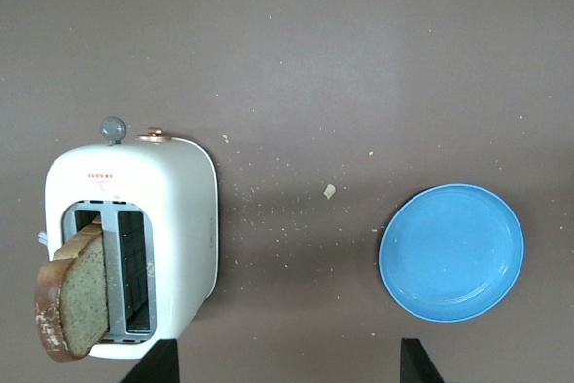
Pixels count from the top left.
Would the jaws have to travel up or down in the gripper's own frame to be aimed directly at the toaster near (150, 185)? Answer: You'd move up.
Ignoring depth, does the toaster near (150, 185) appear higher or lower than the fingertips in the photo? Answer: In the photo, the toaster near (150, 185) appears higher than the fingertips.
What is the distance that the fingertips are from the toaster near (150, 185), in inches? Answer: Around 10.0 in to the toaster near (150, 185).
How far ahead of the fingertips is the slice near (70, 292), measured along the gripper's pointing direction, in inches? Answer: Estimated 5.9 in.
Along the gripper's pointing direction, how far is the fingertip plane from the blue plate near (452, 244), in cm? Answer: Approximately 36.5 cm.
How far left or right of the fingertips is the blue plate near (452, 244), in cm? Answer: Just about 20.4 cm to the right.
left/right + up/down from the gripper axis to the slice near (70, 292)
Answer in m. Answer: Move the gripper 0.197 m to the left and 0.027 m down.
